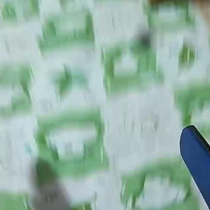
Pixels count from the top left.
[request] Taking the surface at (96,112) as the closer one, how much farther is the counter at (16,47)?
[reply] 3 centimeters
[request] Tell me how far into the scene the surface at (87,122) sits, measured from the camera.
A: 30 centimeters B: 15 centimeters
[reply] B
[request] The surface at (2,13) is less than 10 centimeters from camera, true?
A: Yes B: No
[reply] B
[request] Find which of the surface at (19,201) and the surface at (49,48) lies farther from the camera.
A: the surface at (49,48) B: the surface at (19,201)
[reply] A
[request] How far does the camera sit from the surface at (135,128)?
A: 10 centimeters B: 15 centimeters C: 6 centimeters
[reply] B
[request] Need depth of the surface at (198,85) from the camera.
A: 9 centimeters B: 28 centimeters C: 16 centimeters
[reply] C
